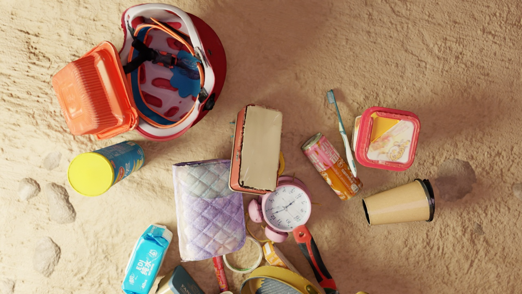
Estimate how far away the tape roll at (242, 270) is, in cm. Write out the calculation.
Edges: (229, 269), (260, 244)
Physical span parallel to the image plane ≈ 8.7 cm
Span in the image = √((260 - 229)² + (269 - 244)²) = 40 px
Focal length ≈ 370 px
Distance from the camera = focal length · physical span / span in the image = 370 · 8.7 / 40 = 80.5 cm
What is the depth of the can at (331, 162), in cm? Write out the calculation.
Edges: (309, 139), (355, 196)
Physical span parallel to the image plane ≈ 15.4 cm
Span in the image = √((355 - 309)² + (196 - 139)²) = 73 px
Distance from the camera = focal length · physical span / span in the image = 370 · 15.4 / 73 = 78.1 cm
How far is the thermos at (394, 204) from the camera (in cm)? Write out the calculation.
Edges: (362, 203), (434, 198)
Physical span parallel to the image plane ≈ 15.3 cm
Span in the image = √((434 - 362)² + (203 - 198)²) = 72 px
Distance from the camera = focal length · physical span / span in the image = 370 · 15.3 / 72 = 78.6 cm
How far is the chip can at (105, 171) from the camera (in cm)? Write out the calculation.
Edges: (68, 180), (144, 158)
Physical span parallel to the image plane ≈ 14.5 cm
Span in the image = √((144 - 68)² + (180 - 158)²) = 79 px
Distance from the camera = focal length · physical span / span in the image = 370 · 14.5 / 79 = 67.9 cm
